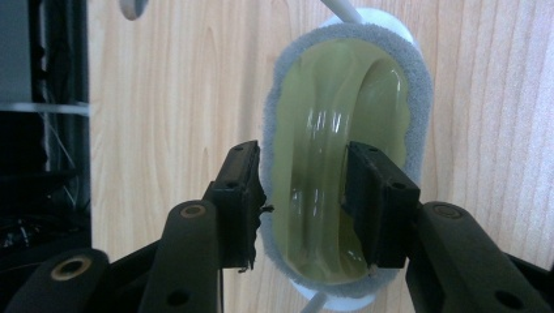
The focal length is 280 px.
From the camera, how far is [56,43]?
6.543 feet

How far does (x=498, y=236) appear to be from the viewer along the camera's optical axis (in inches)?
5.64

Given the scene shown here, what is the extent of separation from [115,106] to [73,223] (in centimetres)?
204.5

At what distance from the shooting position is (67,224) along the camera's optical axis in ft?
6.24

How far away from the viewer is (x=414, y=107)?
0.373 feet

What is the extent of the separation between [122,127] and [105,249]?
0.16 meters

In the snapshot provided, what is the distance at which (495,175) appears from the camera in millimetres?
142

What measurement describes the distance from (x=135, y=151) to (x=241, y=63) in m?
0.16

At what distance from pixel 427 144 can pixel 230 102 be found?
0.469 feet

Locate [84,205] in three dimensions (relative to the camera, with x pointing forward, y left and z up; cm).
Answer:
(188.2, 128.9, -32.5)

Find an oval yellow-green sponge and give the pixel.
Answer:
[340,85]

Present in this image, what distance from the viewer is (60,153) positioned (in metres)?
2.00

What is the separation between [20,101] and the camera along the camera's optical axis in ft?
5.77

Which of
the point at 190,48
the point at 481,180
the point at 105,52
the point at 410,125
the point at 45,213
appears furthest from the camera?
the point at 45,213

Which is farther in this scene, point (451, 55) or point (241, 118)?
point (241, 118)

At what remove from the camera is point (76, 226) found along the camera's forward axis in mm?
1873

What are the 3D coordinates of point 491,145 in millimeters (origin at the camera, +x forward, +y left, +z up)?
(141, -108, 6)

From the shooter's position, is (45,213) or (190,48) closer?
(190,48)
